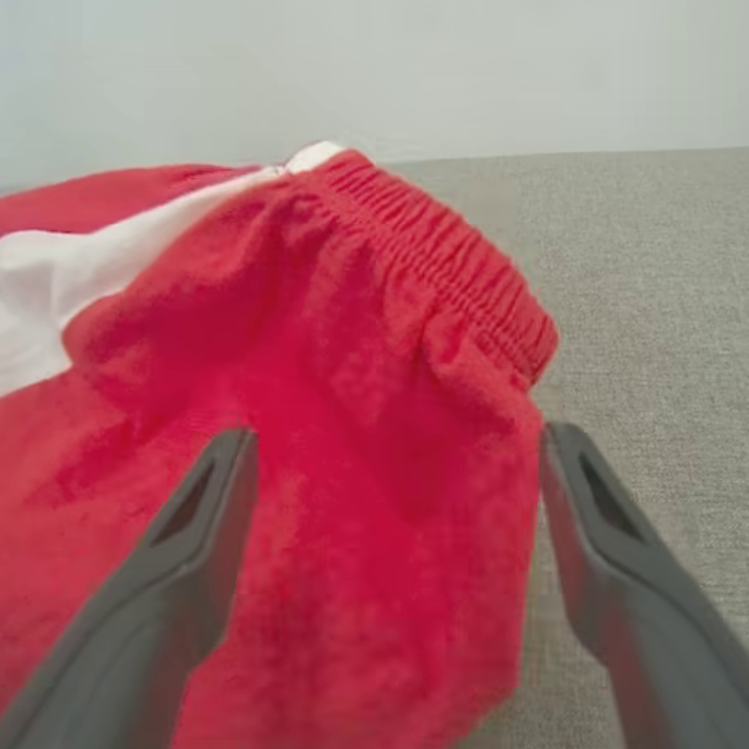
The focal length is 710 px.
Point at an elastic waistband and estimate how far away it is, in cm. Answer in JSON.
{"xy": [394, 213], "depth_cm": 15.0}
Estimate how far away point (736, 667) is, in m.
0.07
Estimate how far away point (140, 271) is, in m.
0.16
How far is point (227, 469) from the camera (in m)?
0.10
